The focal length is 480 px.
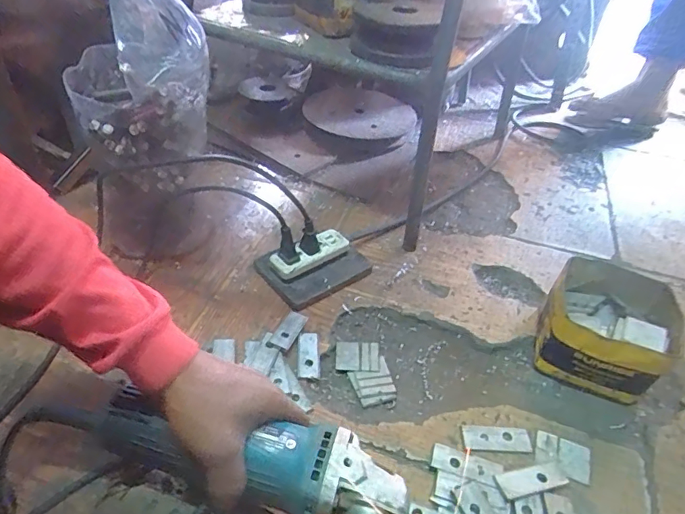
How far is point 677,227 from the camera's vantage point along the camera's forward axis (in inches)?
32.32

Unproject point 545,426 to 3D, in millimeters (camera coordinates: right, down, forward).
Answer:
(209, 175, 513)

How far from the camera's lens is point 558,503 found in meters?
0.450

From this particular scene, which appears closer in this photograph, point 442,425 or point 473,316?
point 442,425

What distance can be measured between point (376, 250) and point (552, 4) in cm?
78.5

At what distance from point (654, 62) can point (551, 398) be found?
0.817 m

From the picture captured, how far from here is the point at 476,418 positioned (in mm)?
511

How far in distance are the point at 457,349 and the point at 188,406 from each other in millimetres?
363

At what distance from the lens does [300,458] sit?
34.4 cm

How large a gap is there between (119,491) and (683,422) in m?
0.567

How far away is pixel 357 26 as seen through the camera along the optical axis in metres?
0.605

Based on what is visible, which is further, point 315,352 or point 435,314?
point 435,314

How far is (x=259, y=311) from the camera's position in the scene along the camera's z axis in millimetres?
606

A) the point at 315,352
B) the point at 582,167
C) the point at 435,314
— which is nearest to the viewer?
the point at 315,352

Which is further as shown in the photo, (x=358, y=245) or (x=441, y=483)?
(x=358, y=245)

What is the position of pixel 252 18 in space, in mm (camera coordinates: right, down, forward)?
(-135, -358, 718)

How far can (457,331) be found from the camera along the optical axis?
0.607 m

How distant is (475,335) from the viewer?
1.978 ft

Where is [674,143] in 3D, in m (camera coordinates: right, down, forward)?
(0.714, -0.245, 1.086)

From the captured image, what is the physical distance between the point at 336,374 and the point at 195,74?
0.376 meters

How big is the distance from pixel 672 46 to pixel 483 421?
0.904 m

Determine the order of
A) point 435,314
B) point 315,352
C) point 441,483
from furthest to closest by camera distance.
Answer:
point 435,314 → point 315,352 → point 441,483

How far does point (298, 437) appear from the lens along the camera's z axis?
356 mm
